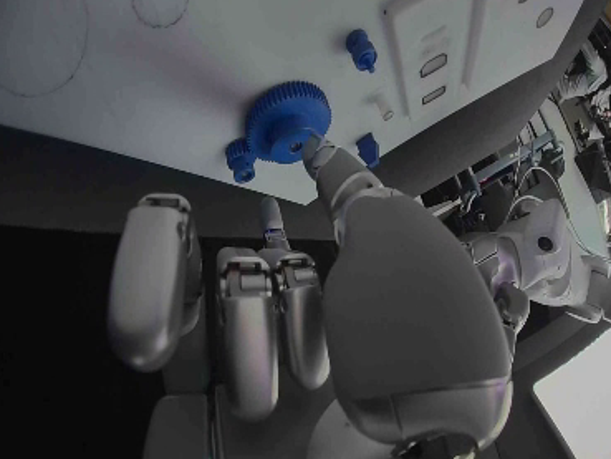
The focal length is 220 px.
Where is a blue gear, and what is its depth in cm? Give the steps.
Position in the image: (280, 123)
Opposite edges: (254, 153), (318, 89)
Span in pixels = sqrt((318 - 254)^2 + (153 - 89)^2) = 91 px
Real span ≈ 5.5 cm
Distance from the camera = focal length * real span / span in pixels = 220 * 5.5 / 91 = 13.3 cm
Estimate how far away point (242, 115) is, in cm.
12.8
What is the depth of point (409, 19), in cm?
9.8
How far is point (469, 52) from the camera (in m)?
0.14
